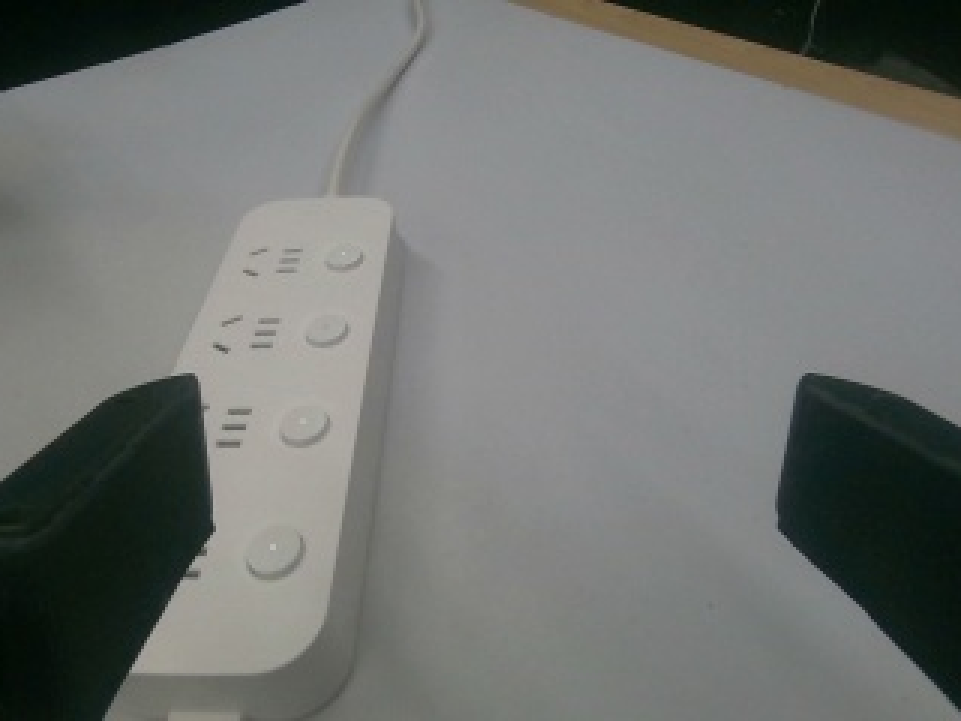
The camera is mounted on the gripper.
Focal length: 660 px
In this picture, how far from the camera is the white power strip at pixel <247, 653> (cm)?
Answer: 15 cm
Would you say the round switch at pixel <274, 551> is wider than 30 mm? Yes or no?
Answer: no
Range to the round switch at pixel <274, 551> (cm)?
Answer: 17 cm
